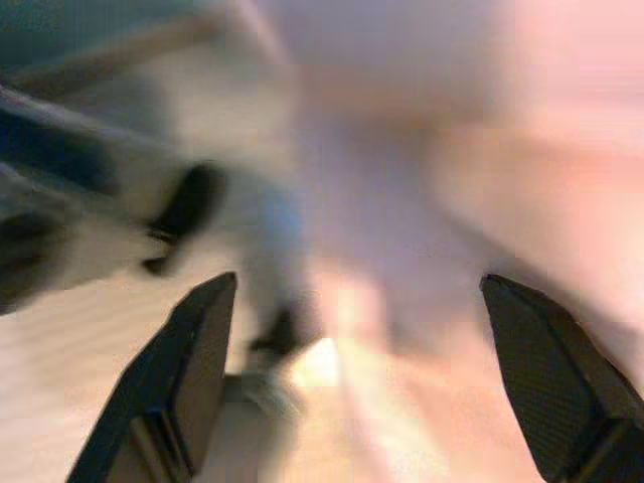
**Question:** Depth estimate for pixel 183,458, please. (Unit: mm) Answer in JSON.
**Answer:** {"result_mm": 73}

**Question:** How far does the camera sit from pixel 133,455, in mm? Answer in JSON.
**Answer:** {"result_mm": 63}

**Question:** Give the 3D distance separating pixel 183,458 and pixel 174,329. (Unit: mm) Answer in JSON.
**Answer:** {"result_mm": 23}

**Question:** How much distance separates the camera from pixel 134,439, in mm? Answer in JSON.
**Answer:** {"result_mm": 64}

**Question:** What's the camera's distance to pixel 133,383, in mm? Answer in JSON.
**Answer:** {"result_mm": 70}

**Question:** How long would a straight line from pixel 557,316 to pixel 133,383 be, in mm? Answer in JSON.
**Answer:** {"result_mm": 82}

